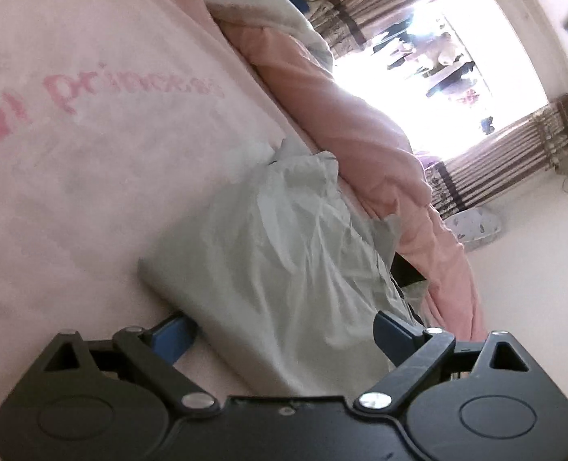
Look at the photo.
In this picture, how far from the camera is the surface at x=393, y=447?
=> 44 millimetres
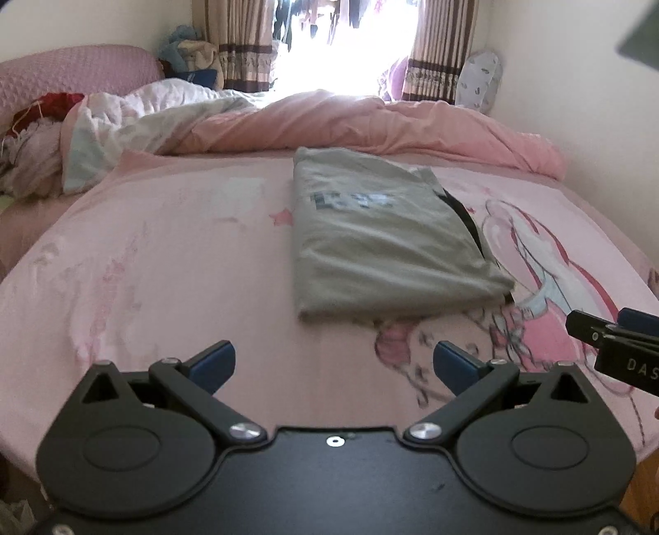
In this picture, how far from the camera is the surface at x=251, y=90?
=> 2063 millimetres
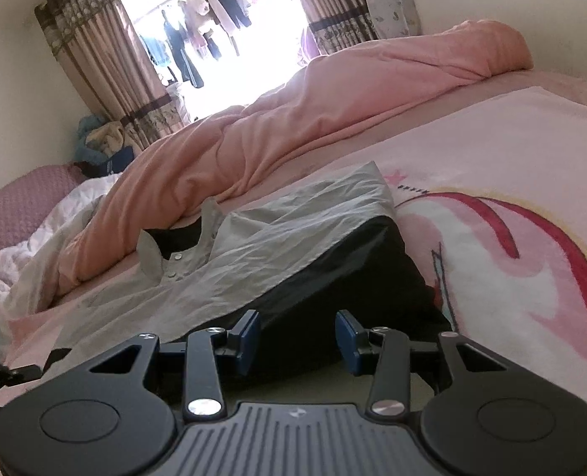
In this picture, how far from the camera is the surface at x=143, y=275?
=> 442 millimetres
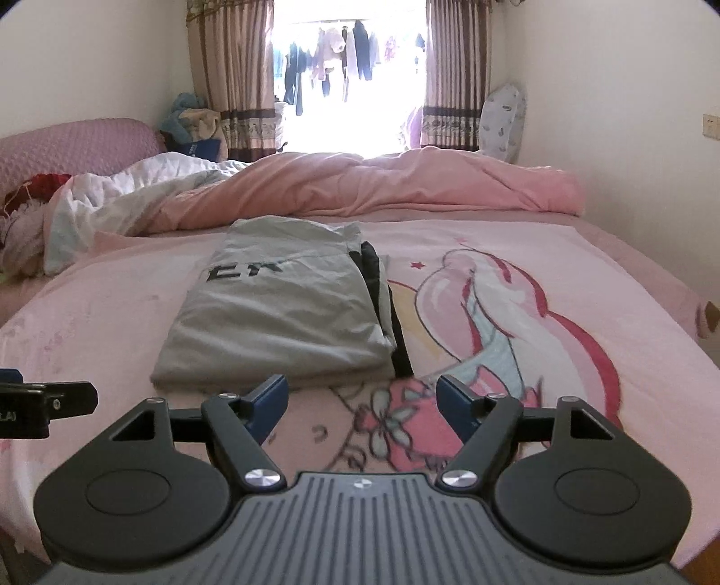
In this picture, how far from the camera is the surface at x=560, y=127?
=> 1678 millimetres
